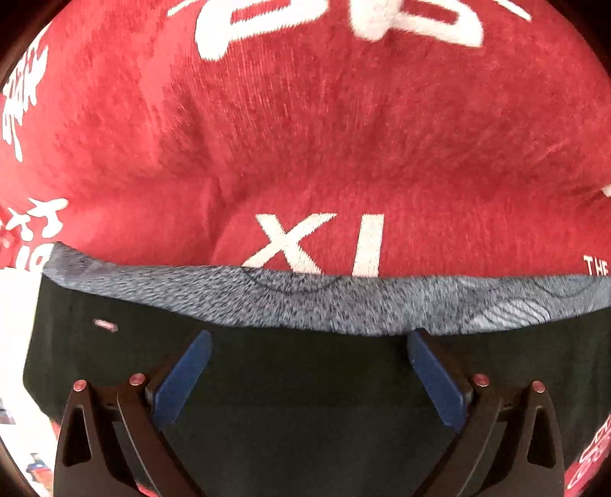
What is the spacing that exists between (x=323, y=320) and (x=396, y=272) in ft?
0.196

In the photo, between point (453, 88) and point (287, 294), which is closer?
point (453, 88)

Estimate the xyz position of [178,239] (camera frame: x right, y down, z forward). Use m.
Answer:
(-0.112, -0.020, 0.185)

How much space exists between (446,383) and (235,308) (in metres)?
0.130

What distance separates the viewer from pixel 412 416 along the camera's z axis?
0.335 ft

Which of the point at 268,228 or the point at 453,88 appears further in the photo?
the point at 268,228

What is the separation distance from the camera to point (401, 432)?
99 mm

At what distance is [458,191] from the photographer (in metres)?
0.140

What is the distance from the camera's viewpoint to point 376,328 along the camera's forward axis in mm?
131

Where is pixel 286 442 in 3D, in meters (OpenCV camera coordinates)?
(-0.012, 0.102, 0.103)

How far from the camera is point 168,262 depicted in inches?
7.15

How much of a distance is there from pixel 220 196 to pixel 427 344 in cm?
16.9

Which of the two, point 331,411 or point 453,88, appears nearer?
point 453,88

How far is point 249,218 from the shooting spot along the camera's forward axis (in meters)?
0.183

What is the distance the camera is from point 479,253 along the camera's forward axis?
144mm

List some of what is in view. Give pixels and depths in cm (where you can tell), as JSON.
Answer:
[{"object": "grey heathered waistband", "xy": [344, 306], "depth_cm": 13.9}, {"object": "red blanket", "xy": [306, 134]}]

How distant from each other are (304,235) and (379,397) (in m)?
0.121

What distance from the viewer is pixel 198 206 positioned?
6.92 inches
